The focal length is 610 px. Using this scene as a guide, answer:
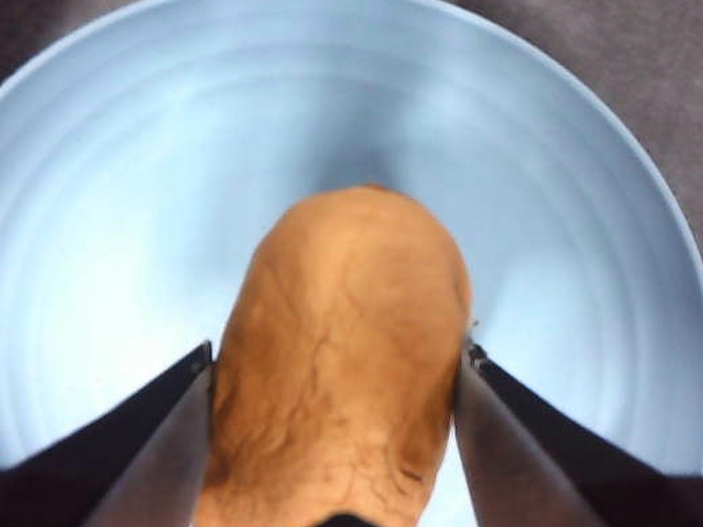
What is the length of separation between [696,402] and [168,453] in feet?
0.429

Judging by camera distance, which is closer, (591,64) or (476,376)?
(476,376)

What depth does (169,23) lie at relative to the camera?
0.137 m

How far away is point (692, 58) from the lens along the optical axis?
16.2 centimetres

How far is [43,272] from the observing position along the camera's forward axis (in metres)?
0.165

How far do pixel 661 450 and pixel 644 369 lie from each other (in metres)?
0.021

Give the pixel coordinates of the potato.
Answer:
(338,379)

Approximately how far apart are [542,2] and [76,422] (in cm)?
17.3

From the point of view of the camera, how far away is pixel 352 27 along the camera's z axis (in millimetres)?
141

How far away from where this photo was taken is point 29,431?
0.173m

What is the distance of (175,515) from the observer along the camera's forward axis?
10.3cm

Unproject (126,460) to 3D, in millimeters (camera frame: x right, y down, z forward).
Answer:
(-30, 27, 83)

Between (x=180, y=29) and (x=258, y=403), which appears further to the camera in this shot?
(x=180, y=29)

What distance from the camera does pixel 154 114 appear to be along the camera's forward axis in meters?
0.151

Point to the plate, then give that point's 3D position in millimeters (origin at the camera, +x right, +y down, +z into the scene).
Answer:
(96, 188), at (-67, -20, 158)

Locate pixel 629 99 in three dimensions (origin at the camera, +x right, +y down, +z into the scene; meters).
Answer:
(0.074, -0.044, 0.164)

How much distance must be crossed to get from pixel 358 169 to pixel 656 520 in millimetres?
114

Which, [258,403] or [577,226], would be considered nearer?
[258,403]

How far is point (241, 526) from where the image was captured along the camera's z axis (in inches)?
4.22
